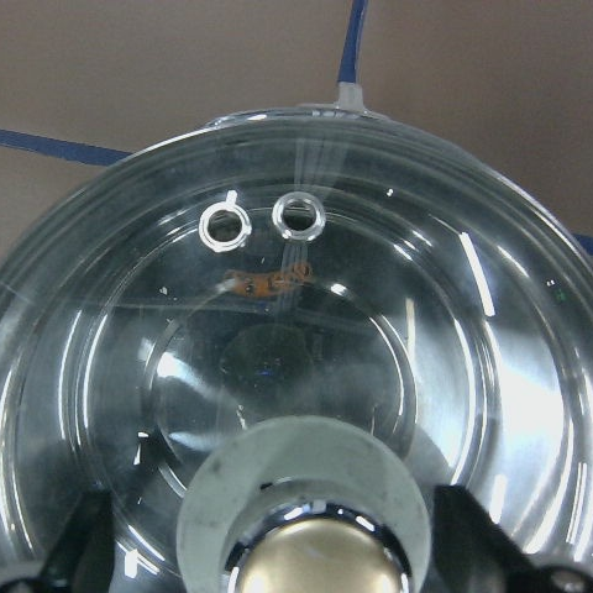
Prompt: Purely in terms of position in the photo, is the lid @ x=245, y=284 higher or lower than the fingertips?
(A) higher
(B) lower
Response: A

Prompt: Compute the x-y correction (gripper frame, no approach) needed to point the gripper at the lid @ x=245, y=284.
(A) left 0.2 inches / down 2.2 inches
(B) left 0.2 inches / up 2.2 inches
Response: B

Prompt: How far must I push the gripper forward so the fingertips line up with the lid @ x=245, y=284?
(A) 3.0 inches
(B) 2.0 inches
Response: A

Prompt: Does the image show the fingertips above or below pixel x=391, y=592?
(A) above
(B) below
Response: A

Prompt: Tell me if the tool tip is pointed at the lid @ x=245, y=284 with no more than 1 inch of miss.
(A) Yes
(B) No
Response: B

